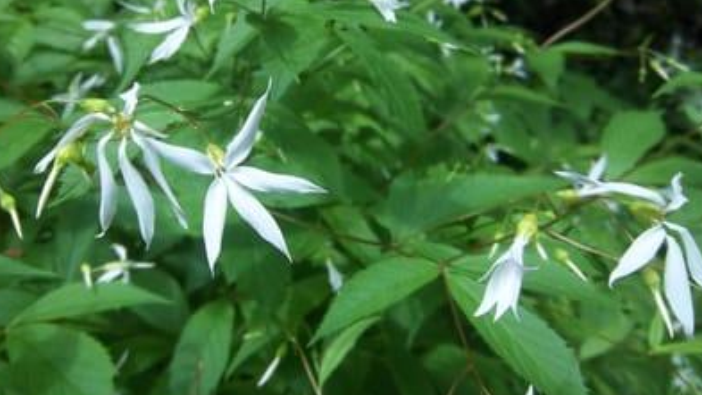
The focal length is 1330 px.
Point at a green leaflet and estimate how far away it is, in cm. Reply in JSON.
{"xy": [84, 302], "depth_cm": 31.9}
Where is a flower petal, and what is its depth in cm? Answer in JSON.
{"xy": [138, 193], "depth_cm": 27.9}
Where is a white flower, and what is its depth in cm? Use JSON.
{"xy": [236, 184], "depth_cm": 28.4}
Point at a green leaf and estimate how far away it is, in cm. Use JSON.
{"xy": [527, 347], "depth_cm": 29.2}
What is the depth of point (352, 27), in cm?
32.3
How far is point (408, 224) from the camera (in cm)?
34.3
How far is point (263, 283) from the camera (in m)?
0.34
